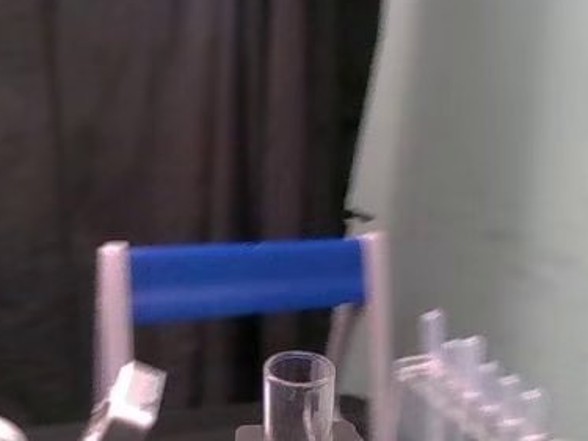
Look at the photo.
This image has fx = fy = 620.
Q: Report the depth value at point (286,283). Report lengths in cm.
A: 71.1 centimeters
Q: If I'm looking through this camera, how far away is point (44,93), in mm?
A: 1163 millimeters
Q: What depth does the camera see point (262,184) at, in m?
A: 1.048 meters
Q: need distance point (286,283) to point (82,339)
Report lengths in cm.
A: 71.0 centimeters
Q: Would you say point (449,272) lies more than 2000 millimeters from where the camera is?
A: no
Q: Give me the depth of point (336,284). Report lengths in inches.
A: 28.9 inches
